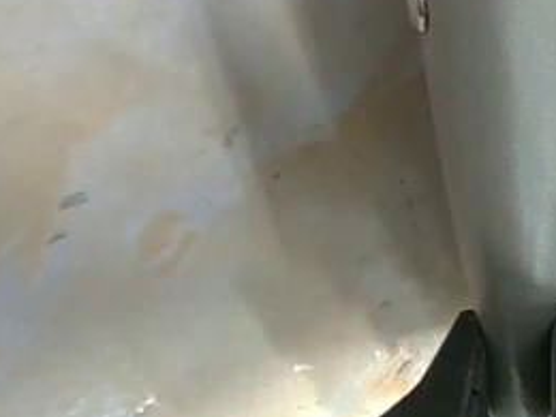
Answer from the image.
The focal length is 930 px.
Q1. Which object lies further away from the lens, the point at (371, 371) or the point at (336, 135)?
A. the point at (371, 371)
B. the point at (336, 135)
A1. A

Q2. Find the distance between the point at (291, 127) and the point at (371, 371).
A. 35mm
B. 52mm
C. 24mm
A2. B

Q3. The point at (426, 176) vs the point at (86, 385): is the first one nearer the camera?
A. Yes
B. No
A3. B

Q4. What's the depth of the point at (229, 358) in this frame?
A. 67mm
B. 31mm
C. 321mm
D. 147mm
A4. D

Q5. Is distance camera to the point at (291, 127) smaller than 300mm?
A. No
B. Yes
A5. B

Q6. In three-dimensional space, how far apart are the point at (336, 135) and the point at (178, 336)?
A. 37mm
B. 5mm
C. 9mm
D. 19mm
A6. A

